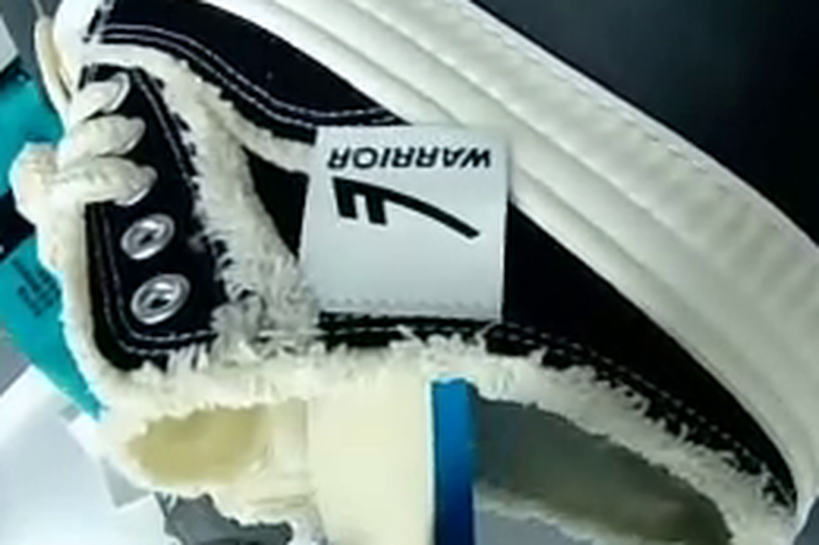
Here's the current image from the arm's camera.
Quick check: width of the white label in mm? Best guess: 32 mm.
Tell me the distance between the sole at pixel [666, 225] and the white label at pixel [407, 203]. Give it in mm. Close to 40 mm.
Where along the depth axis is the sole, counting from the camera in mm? 96 mm, roughly.
